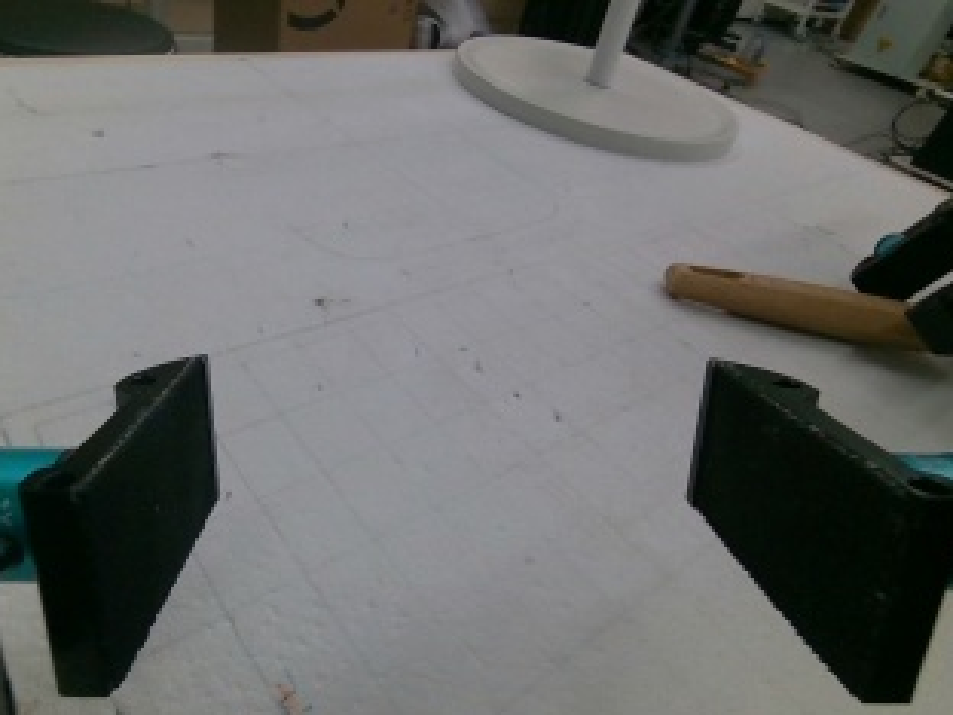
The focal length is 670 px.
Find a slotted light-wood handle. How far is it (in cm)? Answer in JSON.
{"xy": [817, 310], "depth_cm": 27.3}
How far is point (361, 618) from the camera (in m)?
0.15
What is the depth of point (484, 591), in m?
0.16
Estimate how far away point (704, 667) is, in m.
0.15
